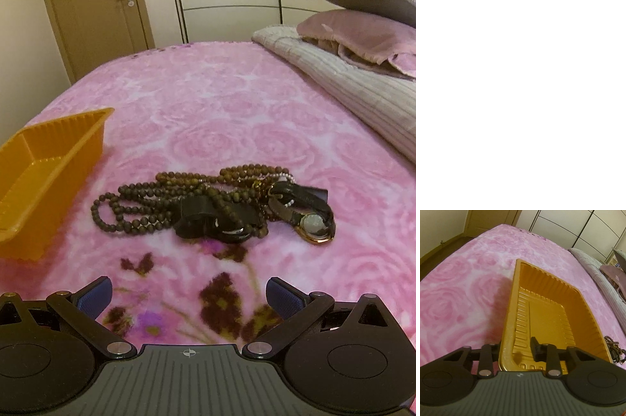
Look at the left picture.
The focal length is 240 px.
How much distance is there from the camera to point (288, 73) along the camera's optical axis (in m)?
0.577

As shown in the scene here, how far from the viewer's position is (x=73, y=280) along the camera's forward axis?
6.87 inches

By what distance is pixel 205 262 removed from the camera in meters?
0.186

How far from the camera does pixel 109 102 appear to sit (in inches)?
20.18

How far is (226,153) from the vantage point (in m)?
0.306

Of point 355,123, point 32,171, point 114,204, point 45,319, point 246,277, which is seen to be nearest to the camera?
point 45,319

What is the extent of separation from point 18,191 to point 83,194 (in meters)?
0.137

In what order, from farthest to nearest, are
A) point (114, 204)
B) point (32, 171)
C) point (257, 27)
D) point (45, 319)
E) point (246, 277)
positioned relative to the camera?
point (257, 27)
point (32, 171)
point (114, 204)
point (246, 277)
point (45, 319)

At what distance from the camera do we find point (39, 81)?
1.368 metres

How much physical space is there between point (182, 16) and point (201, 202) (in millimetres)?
2102

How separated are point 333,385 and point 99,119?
355 millimetres

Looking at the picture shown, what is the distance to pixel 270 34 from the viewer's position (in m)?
0.760

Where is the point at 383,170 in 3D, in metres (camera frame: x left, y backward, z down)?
(-0.242, -0.261, -0.054)

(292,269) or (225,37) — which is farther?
(225,37)

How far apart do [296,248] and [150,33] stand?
215.6 centimetres

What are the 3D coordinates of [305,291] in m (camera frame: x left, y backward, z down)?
(-0.074, -0.160, 0.061)

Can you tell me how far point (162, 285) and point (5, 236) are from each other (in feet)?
0.440

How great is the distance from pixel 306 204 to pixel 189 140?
8.22 inches

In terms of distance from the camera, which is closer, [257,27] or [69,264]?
[69,264]

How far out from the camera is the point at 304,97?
0.444 meters

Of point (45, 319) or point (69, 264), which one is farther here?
point (69, 264)

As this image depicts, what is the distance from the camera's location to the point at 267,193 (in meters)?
0.208

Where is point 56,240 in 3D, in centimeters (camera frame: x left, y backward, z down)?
(15.4, -20.7, 3.2)
